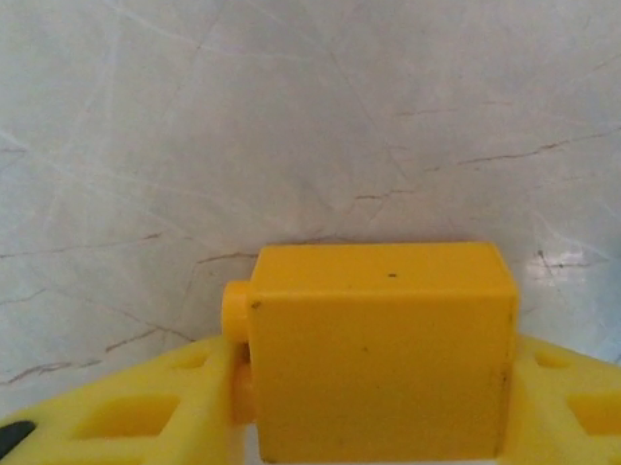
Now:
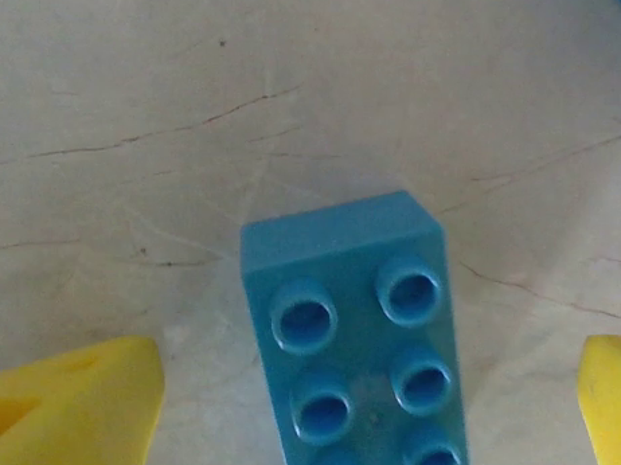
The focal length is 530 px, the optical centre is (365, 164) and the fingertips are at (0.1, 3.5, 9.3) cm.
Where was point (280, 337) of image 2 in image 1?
out of view
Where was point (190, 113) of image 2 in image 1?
[605, 121]
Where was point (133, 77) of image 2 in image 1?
[561, 86]
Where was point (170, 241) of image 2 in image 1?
[565, 244]
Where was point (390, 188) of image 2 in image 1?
out of view
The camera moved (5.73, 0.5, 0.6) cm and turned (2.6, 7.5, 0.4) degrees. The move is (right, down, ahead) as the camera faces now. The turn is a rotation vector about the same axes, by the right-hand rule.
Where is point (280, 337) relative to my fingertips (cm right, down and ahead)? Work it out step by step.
Match in image 1: out of view, so can't triangulate
Depth ≈ 7.4 cm
Right of the camera = (x - centre x) · depth / focal length = (280 - 365) · 7.4 / 530 = -1.2 cm
Down from the camera = (y - centre y) · depth / focal length = (337 - 164) · 7.4 / 530 = 2.4 cm
Offset = (right, down, depth) - fingertips = (-1.2, 2.4, 7.4) - (0.1, 3.5, 9.3) = (-1.3, -1.1, -1.9) cm
Between the fingers? maybe
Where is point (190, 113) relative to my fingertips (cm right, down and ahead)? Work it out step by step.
Match in image 1: (605, 121)
Lens distortion: small
Without the rotation = (605, 121) rotated by (-2.6, -7.5, -0.4) degrees = (525, 145)
Parallax in x = 525 - 190 = 335 px
Pixels from centre = 525 - 365 = 160 px
Depth = (focal length · move right - pixels from centre · move ahead) / parallax = (530 · 5.73 - 160 · 0.6) / 335 = (3036.9 - 96) / 335 = 2940.9 / 335 = 8.8 cm
Right of the camera = (x - centre x) · depth / focal length = (190 - 365) · 8.8 / 530 = -2.9 cm
Down from the camera = (y - centre y) · depth / focal length = (113 - 164) · 8.8 / 530 = -0.8 cm
Offset = (right, down, depth) - fingertips = (-2.9, -0.8, 8.8) - (0.1, 3.5, 9.3) = (-3.0, -4.3, -0.5) cm
Between the fingers? no
